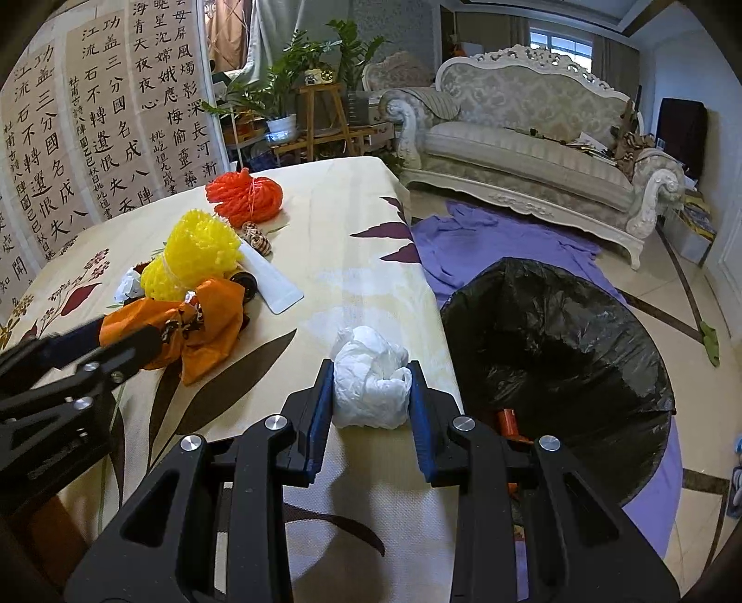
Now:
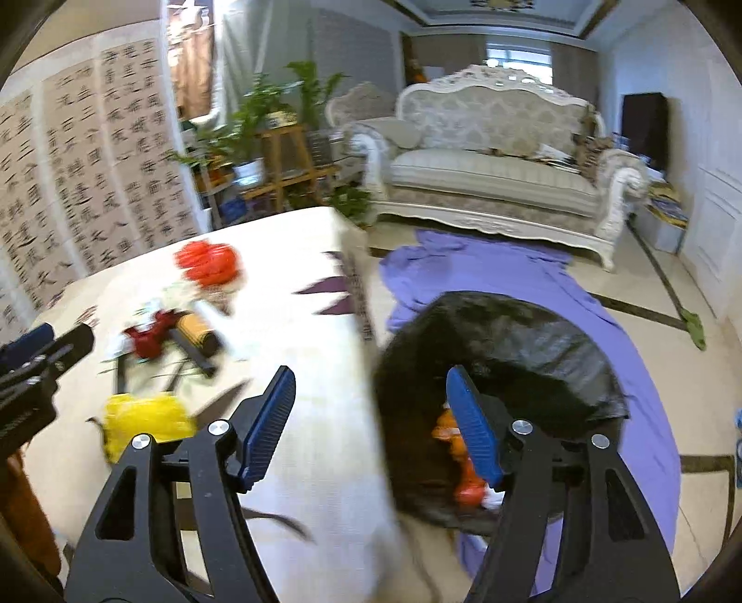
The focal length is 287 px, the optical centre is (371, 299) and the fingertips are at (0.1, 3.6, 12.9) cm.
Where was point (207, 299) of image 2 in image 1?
[242, 237]
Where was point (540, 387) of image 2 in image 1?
[589, 371]
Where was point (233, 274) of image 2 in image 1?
[274, 212]
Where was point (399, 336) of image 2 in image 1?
[458, 298]
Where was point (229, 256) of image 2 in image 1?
[271, 191]
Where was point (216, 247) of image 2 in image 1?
[256, 180]
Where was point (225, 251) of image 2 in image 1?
[266, 185]
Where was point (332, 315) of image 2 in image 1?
[398, 262]
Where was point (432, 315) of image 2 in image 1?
[490, 280]
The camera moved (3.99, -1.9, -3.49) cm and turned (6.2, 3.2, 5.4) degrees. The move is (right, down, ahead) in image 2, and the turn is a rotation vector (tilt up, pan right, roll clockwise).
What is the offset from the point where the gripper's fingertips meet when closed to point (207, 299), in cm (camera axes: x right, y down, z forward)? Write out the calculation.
Match in image 1: (242, 237)
Lens distortion: too large to triangulate
Depth by eye ~ 29.1 cm
Right of the camera ~ -19.0 cm
Down from the camera ~ 0.0 cm
From the fingertips = (right, down, depth) - fingertips = (-19.0, 0.0, 29.1) - (0.1, 3.6, 12.9) = (-19.1, -3.6, 16.2) cm
Between the fingers? no
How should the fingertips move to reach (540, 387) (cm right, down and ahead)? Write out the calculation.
Match in image 1: (589, 371)
Lens distortion: too large to triangulate
Depth by eye ~ 28.4 cm
Right of the camera ~ 19.8 cm
Down from the camera ~ 10.3 cm
From the fingertips = (right, down, depth) - fingertips = (19.8, 10.3, 28.4) - (0.1, 3.6, 12.9) = (19.7, 6.7, 15.5) cm
Between the fingers? no
